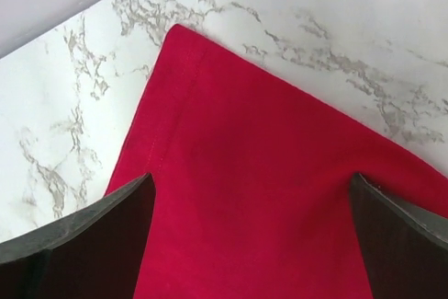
What depth would a depth sensor at the camera report for the red cloth at 252,270, in cm? Return JSON. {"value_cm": 17.0}
